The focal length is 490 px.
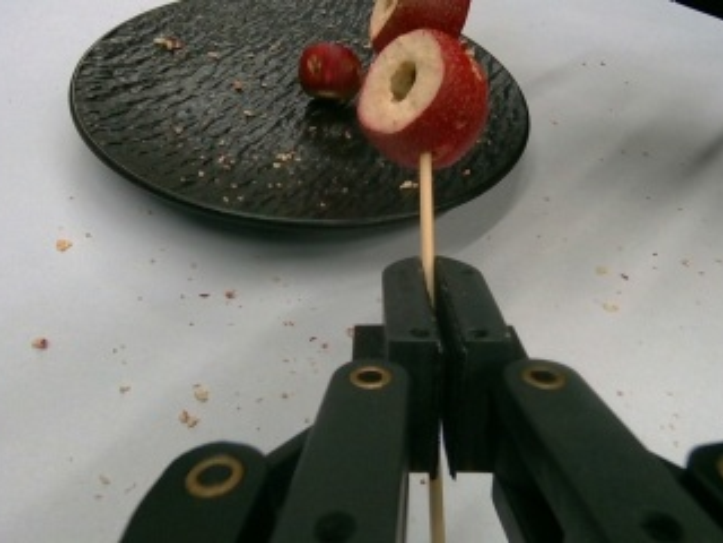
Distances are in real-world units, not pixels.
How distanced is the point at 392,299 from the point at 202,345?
92 millimetres

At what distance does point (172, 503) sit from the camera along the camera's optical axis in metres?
0.05

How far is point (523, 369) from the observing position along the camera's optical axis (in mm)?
70

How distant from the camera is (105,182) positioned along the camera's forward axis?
0.20 metres

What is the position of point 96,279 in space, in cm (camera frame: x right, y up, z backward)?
(-9.2, -0.3, -17.2)

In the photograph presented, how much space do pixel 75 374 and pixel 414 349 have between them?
120mm

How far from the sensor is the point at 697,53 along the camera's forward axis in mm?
361

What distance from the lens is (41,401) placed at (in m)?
0.14

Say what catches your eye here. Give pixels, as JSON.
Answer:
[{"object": "thin wooden skewer", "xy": [423, 209]}]

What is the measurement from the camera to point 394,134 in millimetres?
106

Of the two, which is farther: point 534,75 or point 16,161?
point 534,75

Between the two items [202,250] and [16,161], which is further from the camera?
[16,161]

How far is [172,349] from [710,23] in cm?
49.3

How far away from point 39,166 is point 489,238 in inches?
7.50

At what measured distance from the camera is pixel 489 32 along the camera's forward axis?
1.143 feet

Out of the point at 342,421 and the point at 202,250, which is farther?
the point at 202,250

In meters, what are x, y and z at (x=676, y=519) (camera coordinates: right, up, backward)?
(0.030, -0.023, -0.045)

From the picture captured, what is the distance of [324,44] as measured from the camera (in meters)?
0.23
